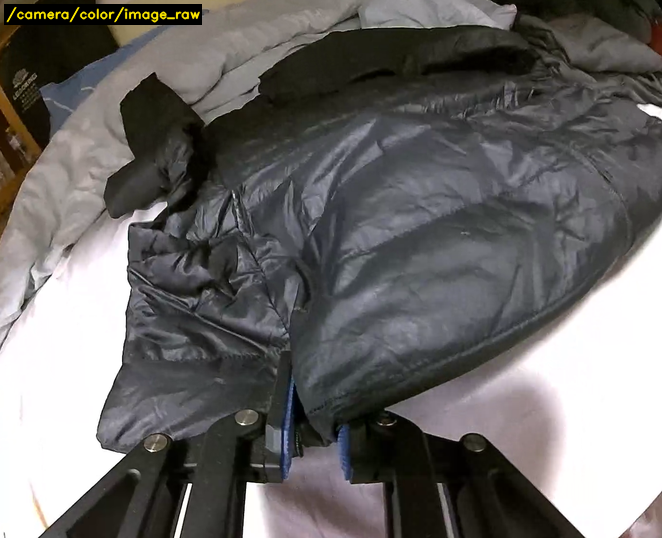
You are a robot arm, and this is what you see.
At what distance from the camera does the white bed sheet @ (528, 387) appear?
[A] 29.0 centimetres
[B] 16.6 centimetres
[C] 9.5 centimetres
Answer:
[C] 9.5 centimetres
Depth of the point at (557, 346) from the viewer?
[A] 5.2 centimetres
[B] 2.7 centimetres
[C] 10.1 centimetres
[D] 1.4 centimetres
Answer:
[C] 10.1 centimetres
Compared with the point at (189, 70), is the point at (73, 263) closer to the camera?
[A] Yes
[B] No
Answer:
[A] Yes
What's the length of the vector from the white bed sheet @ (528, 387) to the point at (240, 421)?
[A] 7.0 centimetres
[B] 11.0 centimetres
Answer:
[B] 11.0 centimetres
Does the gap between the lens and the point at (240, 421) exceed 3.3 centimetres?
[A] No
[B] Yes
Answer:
[B] Yes
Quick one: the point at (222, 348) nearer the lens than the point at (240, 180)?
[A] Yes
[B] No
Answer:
[A] Yes
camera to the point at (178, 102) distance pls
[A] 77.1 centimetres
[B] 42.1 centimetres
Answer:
[B] 42.1 centimetres
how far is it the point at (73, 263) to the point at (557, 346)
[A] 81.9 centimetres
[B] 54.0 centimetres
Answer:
[B] 54.0 centimetres
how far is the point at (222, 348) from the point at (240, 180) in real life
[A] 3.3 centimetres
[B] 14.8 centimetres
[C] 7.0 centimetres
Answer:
[B] 14.8 centimetres
